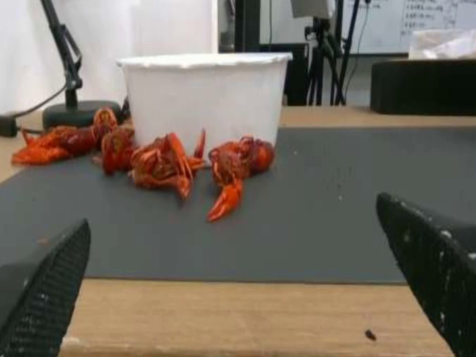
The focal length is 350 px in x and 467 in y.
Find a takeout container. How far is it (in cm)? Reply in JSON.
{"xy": [227, 94], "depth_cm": 35.9}
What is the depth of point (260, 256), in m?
0.229
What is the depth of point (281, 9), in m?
2.556
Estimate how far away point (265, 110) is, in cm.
39.2
